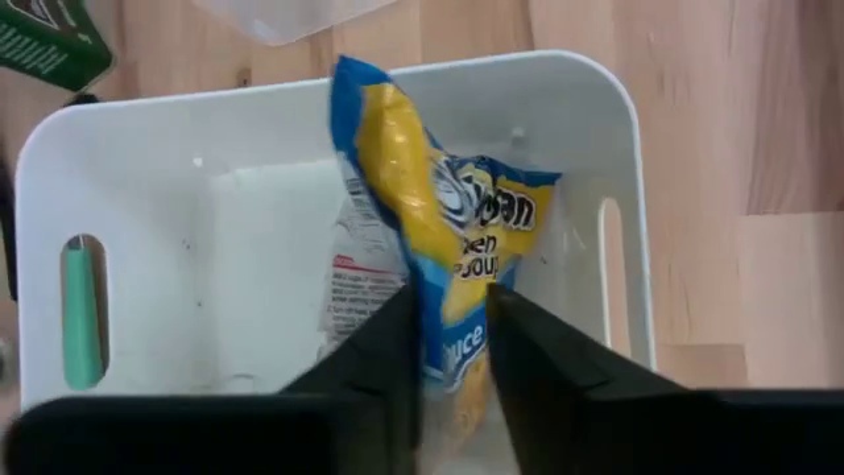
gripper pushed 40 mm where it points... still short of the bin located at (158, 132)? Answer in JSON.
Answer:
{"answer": true}
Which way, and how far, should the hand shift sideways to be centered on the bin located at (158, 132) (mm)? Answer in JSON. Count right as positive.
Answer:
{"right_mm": -109}
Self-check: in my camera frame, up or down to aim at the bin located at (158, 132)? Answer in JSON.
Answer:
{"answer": "up"}
